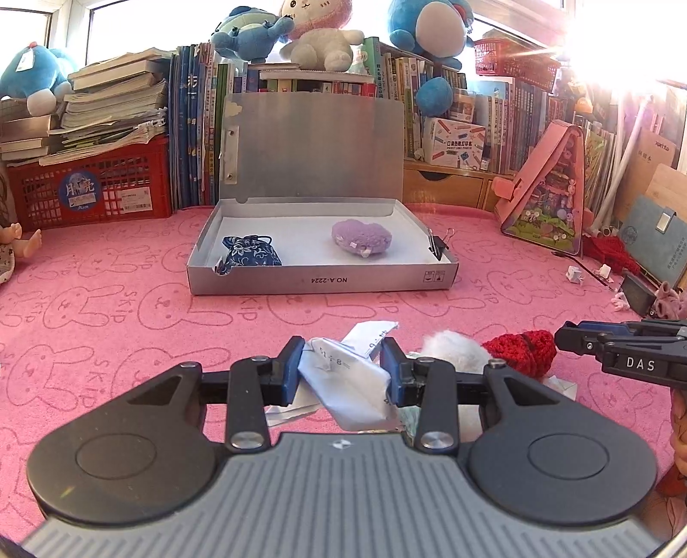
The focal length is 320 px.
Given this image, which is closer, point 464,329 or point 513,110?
point 464,329

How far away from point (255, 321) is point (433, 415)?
0.797 feet

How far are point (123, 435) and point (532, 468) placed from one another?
3.37 inches

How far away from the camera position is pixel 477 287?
38.2 cm

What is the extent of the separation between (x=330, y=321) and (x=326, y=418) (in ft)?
0.354

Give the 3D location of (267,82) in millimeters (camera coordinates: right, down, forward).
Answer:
(-132, -324, 477)

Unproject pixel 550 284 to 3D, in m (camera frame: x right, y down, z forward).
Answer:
(0.308, 0.022, 0.407)

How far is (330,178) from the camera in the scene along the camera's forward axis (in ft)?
1.743

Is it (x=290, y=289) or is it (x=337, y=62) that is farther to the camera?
(x=337, y=62)

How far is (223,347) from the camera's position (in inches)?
10.06

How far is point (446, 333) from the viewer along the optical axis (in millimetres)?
209

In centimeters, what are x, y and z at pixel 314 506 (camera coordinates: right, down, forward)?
(-0.5, 4.0, 4.3)

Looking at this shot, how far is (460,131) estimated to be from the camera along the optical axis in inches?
22.11

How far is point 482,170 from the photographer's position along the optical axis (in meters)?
0.609

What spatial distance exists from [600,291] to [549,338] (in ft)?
0.964

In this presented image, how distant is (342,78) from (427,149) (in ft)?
0.718

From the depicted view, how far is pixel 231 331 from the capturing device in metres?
0.273

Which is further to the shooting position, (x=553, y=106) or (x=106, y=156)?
(x=553, y=106)

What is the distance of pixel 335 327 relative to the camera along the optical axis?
29.4 centimetres

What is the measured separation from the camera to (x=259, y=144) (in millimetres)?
491

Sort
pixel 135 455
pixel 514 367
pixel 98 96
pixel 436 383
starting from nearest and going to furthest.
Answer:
pixel 135 455
pixel 436 383
pixel 514 367
pixel 98 96

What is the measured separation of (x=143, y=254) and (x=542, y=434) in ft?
1.479

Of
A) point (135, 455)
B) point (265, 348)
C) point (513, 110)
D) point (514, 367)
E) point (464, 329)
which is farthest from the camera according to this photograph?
point (513, 110)
